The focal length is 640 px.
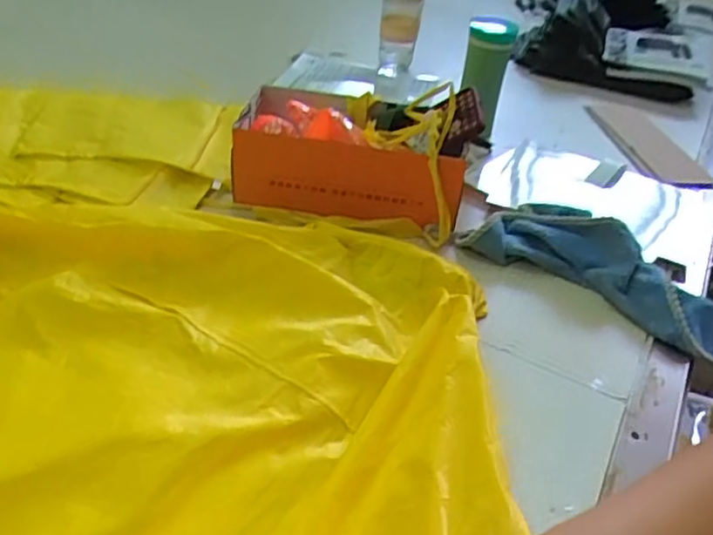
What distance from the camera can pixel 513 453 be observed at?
0.578m

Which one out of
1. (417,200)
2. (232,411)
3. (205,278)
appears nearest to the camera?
(232,411)

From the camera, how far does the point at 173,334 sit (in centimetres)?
62.2

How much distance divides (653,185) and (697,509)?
0.958 metres

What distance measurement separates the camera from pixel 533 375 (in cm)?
67.8

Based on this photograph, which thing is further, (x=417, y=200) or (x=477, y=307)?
(x=417, y=200)

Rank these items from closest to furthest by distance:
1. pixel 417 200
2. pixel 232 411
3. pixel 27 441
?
1. pixel 27 441
2. pixel 232 411
3. pixel 417 200

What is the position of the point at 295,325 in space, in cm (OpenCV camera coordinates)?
(-6.2, 5.8, 64.5)

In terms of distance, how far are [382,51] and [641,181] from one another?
0.541 m

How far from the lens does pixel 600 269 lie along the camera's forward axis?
825 millimetres

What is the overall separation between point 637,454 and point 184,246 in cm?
49.9

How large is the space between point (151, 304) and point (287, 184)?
270 millimetres

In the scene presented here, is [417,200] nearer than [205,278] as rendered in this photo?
No

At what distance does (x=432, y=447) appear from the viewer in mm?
554

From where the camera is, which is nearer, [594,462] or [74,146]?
[594,462]

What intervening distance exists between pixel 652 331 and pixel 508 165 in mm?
550

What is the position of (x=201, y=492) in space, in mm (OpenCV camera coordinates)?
(-122, 178, 506)

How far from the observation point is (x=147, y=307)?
2.103ft

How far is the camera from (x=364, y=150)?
811 millimetres

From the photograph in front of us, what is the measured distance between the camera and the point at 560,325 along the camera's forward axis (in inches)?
30.65

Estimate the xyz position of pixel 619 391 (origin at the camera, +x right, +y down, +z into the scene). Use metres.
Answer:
(0.280, 0.133, 0.684)

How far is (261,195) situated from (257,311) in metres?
0.220

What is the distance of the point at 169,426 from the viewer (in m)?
0.543
